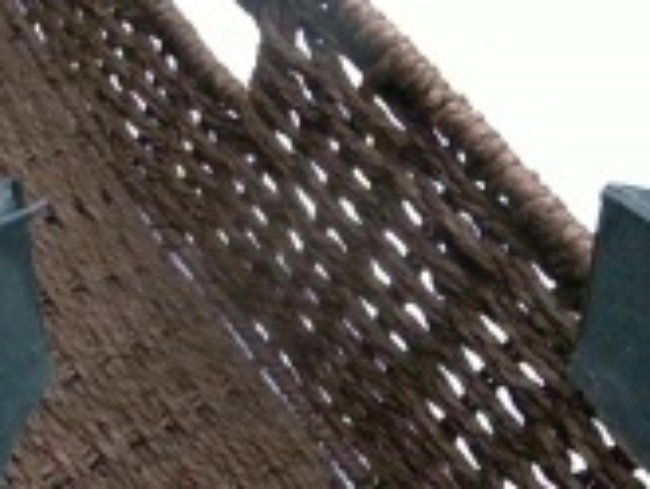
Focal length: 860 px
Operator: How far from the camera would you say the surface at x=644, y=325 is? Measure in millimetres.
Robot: roughly 104 mm
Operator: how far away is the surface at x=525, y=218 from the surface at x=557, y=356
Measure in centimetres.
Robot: roughly 2.6 cm
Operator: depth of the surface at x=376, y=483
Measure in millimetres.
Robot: roughly 227 mm
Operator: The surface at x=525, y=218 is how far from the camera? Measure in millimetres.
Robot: roughly 155 mm
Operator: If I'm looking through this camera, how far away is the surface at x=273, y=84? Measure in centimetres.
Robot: roughly 20.0 cm
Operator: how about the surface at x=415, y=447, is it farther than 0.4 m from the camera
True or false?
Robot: false
